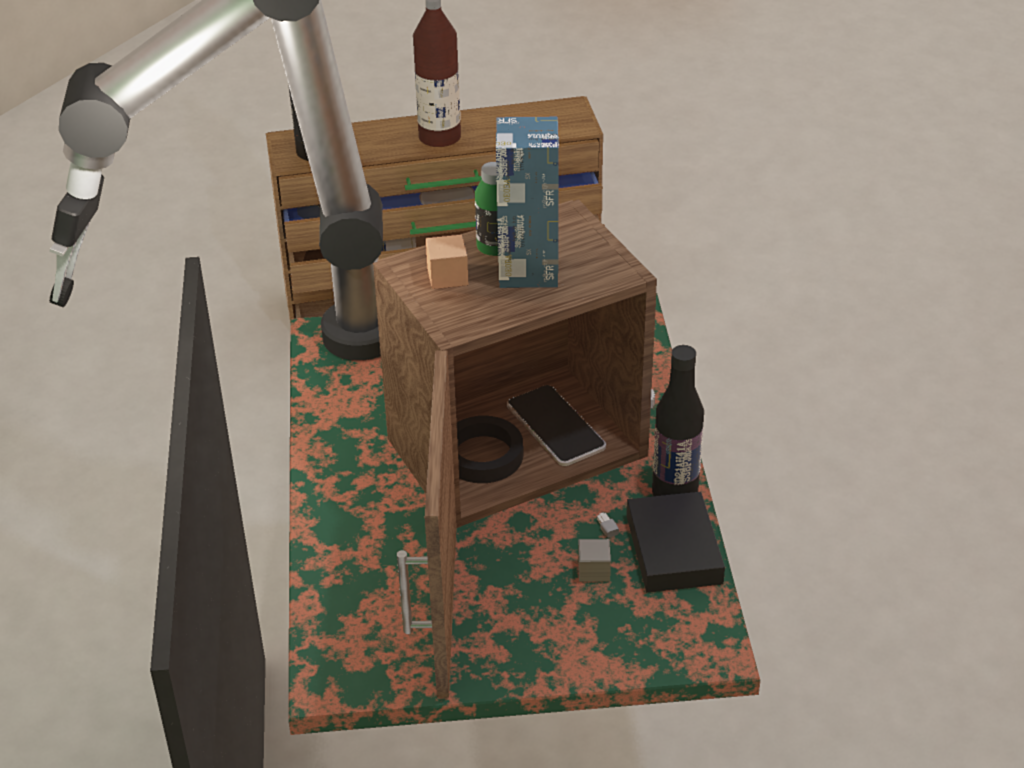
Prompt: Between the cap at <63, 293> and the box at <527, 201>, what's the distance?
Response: 0.74 metres

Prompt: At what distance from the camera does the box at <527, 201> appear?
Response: 1.99 metres

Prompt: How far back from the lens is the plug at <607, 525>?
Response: 2.15 metres

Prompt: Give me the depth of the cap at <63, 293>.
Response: 2.36 metres

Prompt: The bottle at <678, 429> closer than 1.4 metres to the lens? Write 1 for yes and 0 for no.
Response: 0

